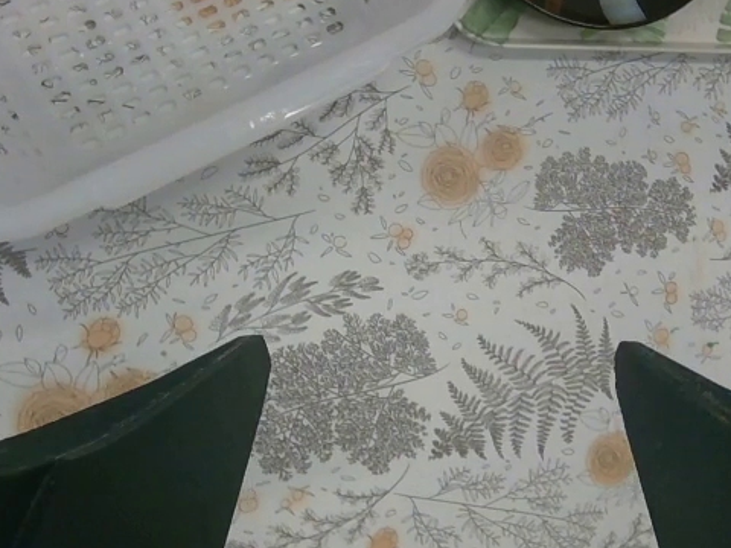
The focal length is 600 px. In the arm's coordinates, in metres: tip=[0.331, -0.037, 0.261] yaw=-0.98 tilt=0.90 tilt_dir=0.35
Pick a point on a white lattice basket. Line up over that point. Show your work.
White lattice basket: pixel (146, 40)
Spot straight below the gripper: (337, 303)
Gap right in the image ≈ -0.112 m
Gap up in the image ≈ 0.155 m
Image right, in the arm's axes = (cos(yaw), sin(yaw)) = (cos(-0.98), sin(-0.98)) = (0.557, -0.830)
Image up, in the arm's axes = (-sin(yaw), cos(yaw)) = (0.830, 0.557)
Move = gap right * image right + gap up * image up = -0.112 * (0.557, -0.830) + 0.155 * (0.830, 0.557) = (0.066, 0.179) m
Target = tip + move = (0.331, -0.037) + (0.066, 0.179) = (0.397, 0.142) m
Length of the move = sqrt(0.066^2 + 0.179^2) = 0.191 m
Lined up to begin with (within 0.02 m)? 0.191 >= 0.02, so no
